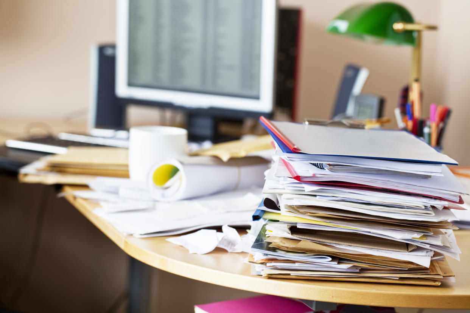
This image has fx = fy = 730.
What depth would a depth sensor at the camera report for the pile of documents at (355,208)? In m, please. Round it.
Answer:
1.0 meters
Checking: how far is the white coffee mug from my camera right now? In m, please. Round it.
Answer:
1.3 meters
What is the distance between the camera and the computer keyboard? In m, please. Round it.
Answer:
1.7 meters
Is the curled paper roll more than 0.7 meters from where the picture was taken? Reply YES or NO.
Answer:
YES
How far is it from the pile of documents at (355,208) over to the computer keyboard at (63,142)? In m, please. Round it.
Answer:
0.9 meters
depth from camera for pixel (294,15)
In m, please. Round it.
Answer:
2.2 meters
If you measured straight from the white document at (360,143) to the curled paper roll at (203,177) with a ruler, what would you get? In m, please. Round it.
Answer:
0.3 meters
